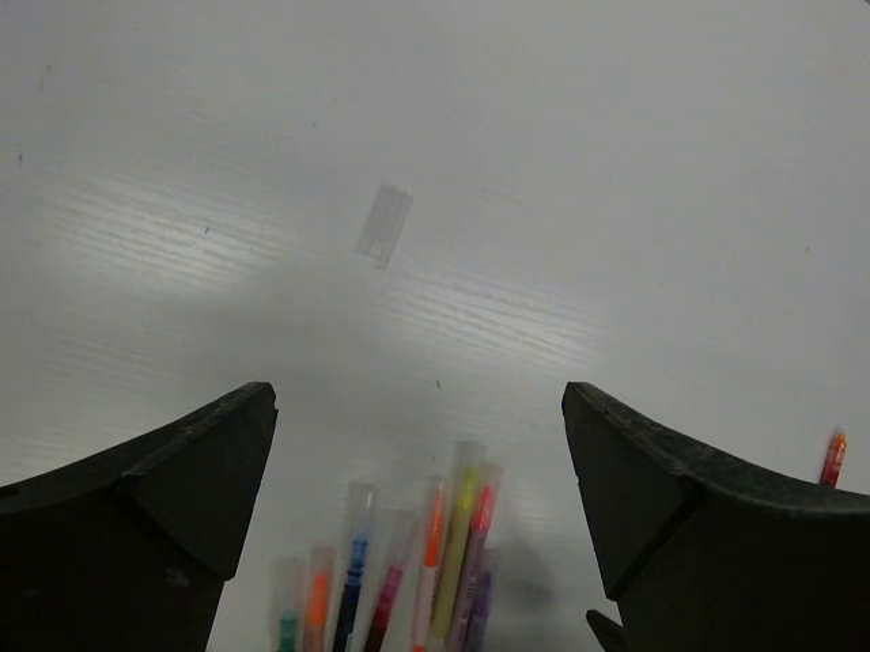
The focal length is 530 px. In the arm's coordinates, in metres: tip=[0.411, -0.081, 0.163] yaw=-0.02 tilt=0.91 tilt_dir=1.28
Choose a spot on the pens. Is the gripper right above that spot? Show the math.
Pens: pixel (449, 544)
Spot straight below the gripper: (338, 357)
Offset right in the image ≈ 0.064 m
Offset up in the image ≈ -0.113 m
Image right, in the arm's axes = (cos(yaw), sin(yaw)) = (cos(-0.02), sin(-0.02)) = (1.000, -0.020)
Image up, in the arm's axes = (-sin(yaw), cos(yaw)) = (0.020, 1.000)
Move = offset right · image right + offset up · image up = 0.064 · (1.000, -0.020) + (-0.113) · (0.020, 1.000) = (0.062, -0.114) m
Goal = tip + move = (0.411, -0.081) + (0.062, -0.114) = (0.473, -0.195) m
Distance to move = √(0.062² + (-0.114)²) = 0.130 m
Lined up (within 0.02 m)? 0.130 ≥ 0.02, so no
